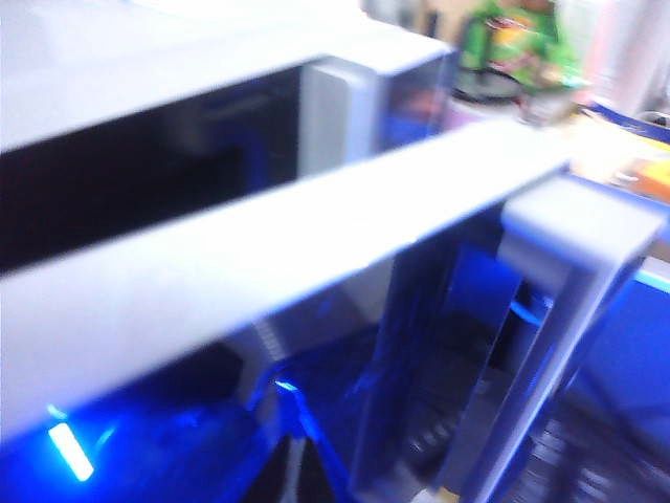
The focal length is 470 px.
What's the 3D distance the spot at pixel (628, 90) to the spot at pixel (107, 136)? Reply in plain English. The real-world distance between the spot at pixel (628, 90) and the spot at pixel (107, 136) is approximately 105.0 centimetres.
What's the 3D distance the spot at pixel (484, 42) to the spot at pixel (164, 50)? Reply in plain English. The real-world distance between the spot at pixel (484, 42) and the spot at pixel (164, 50) is approximately 75.0 centimetres.
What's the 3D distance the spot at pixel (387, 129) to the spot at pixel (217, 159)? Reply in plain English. The real-world distance between the spot at pixel (387, 129) and the spot at pixel (217, 159) is approximately 8.7 centimetres.
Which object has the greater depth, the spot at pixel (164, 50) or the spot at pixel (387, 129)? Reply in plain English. Of the spot at pixel (164, 50) and the spot at pixel (387, 129), the one sitting further away is the spot at pixel (387, 129).
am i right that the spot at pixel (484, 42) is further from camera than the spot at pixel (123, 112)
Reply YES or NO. YES
